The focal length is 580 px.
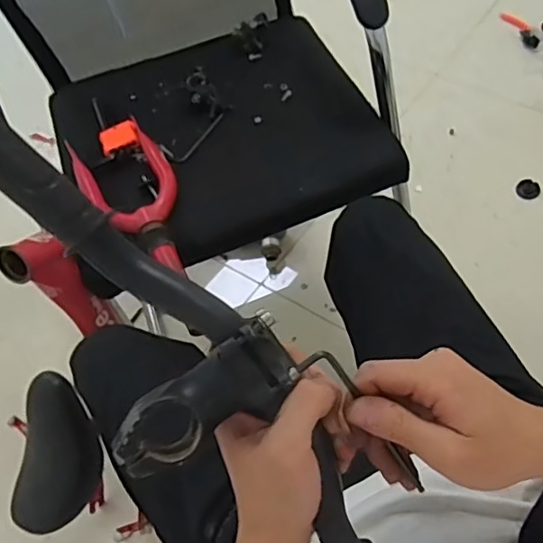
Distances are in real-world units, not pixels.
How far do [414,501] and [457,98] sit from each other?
1334mm

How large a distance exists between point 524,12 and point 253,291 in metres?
1.194

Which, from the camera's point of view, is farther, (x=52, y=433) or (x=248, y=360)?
(x=52, y=433)

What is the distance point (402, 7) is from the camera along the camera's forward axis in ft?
5.906

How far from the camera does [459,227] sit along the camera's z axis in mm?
1282

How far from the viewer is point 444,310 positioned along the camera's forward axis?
1.975ft

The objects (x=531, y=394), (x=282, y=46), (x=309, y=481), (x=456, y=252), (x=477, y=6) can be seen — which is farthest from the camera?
(x=477, y=6)

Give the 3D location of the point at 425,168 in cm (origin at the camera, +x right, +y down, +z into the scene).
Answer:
(38.8, -25.6, 139.5)

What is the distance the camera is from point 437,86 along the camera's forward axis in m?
1.549

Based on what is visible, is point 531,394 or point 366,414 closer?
point 366,414

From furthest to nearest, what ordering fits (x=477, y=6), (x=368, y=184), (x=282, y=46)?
(x=477, y=6) > (x=282, y=46) > (x=368, y=184)

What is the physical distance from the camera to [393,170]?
2.754 ft

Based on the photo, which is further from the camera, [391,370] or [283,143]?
[283,143]

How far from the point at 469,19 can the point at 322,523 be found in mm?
1749

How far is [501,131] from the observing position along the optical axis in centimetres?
142.4

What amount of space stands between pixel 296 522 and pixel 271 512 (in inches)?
0.55

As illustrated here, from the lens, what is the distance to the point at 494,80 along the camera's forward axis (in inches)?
60.69

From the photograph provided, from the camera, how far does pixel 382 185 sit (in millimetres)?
848

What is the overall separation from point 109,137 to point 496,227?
0.819 m

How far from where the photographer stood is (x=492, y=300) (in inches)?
45.43

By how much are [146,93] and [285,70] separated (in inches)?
9.12

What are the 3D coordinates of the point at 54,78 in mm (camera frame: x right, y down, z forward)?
(-354, -327, 1074)

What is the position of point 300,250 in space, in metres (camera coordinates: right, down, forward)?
(0.077, -0.047, 1.313)
